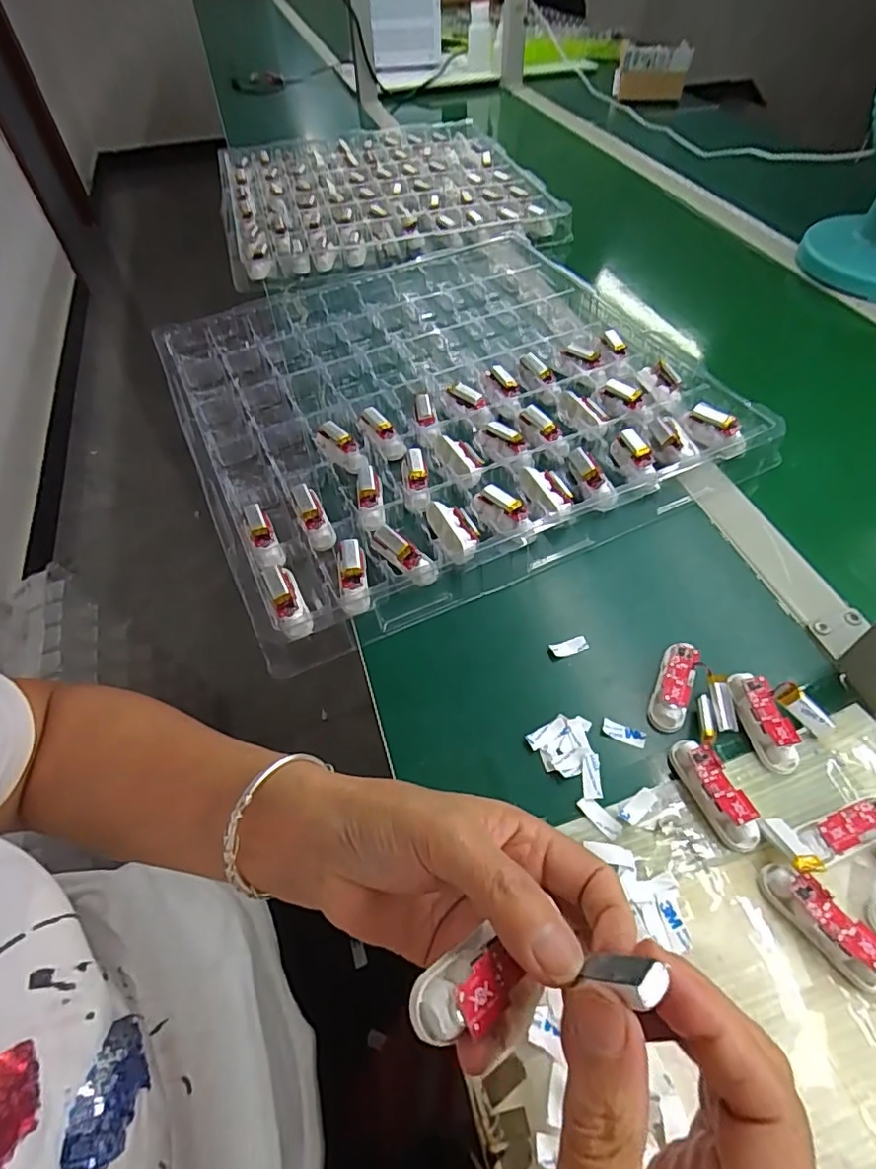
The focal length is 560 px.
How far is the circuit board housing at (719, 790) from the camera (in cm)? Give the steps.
Opposite edges: (678, 741), (754, 850)
Actual span: about 7.6 cm
Span in the image = sqrt((754 - 678)^2 + (850 - 741)^2) = 133 px
Depth = focal length * actual span / span in the image = 560 * 7.6 / 133 = 32.0 cm
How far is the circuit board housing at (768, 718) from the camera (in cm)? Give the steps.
Opposite edges: (741, 673), (790, 773)
Actual span: about 6.8 cm
Span in the image = sqrt((790 - 741)^2 + (773 - 673)^2) = 111 px
Depth = focal length * actual span / span in the image = 560 * 6.8 / 111 = 34.3 cm
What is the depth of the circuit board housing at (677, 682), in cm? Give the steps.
Opposite edges: (686, 642), (661, 732)
Actual span: about 6.0 cm
Span in the image = sqrt((686 - 661)^2 + (732 - 642)^2) = 93 px
Depth = focal length * actual span / span in the image = 560 * 6.0 / 93 = 36.1 cm
